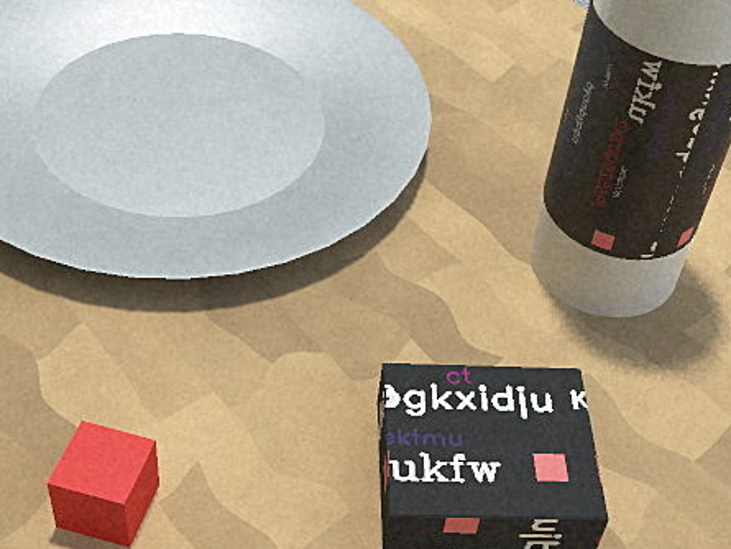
[request] what is distance of the plate at (170, 117) to the camera
[reply] 64.8cm
[request] how far between the plate at (170, 117) and the surface at (56, 175)
[reply] 7.2cm
[request] I'd like the distance from the camera to the box at (487, 461).
[reply] 47.8cm
